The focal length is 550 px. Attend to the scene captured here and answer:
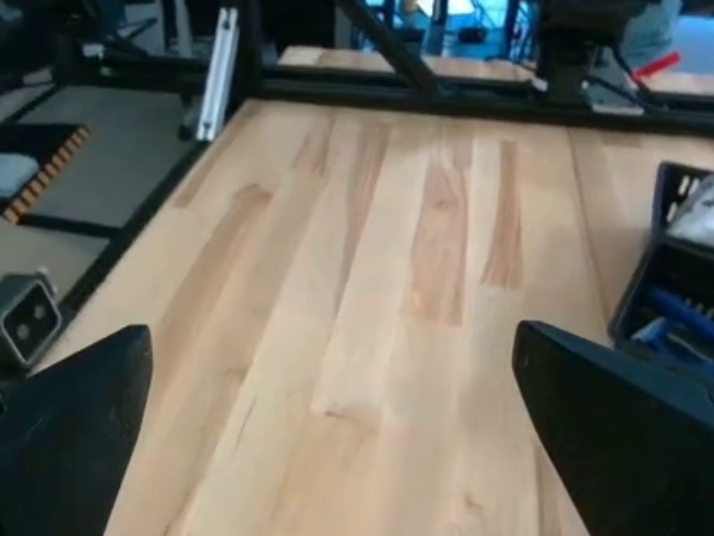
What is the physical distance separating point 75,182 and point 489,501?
7.182 ft

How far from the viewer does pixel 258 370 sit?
0.362m

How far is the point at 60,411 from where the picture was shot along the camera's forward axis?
6.8 centimetres

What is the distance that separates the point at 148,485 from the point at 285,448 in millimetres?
79

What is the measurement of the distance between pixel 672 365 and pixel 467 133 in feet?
1.120

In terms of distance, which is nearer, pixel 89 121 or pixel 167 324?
pixel 167 324

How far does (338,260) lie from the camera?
0.449m

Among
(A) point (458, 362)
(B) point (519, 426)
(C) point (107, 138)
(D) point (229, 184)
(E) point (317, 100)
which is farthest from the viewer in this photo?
(C) point (107, 138)

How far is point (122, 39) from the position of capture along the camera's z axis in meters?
0.694

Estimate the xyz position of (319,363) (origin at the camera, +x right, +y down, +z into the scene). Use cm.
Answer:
(-2.6, 6.3, 36.9)

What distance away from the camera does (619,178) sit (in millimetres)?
557

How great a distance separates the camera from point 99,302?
40.1 centimetres

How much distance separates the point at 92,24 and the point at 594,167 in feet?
2.009

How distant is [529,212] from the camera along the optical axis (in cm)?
51.1

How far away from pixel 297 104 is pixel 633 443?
63.9cm

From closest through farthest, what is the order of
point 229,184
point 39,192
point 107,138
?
point 229,184, point 39,192, point 107,138

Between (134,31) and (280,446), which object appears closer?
(280,446)

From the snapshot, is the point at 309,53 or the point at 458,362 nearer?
the point at 458,362

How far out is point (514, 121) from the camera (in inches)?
25.34

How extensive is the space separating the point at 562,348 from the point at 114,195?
7.101 feet

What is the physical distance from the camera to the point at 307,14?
5.623 ft

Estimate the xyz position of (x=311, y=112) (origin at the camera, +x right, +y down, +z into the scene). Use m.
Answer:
(-0.056, -0.184, 0.654)

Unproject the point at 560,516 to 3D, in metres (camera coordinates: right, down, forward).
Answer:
(0.104, 0.129, 0.301)
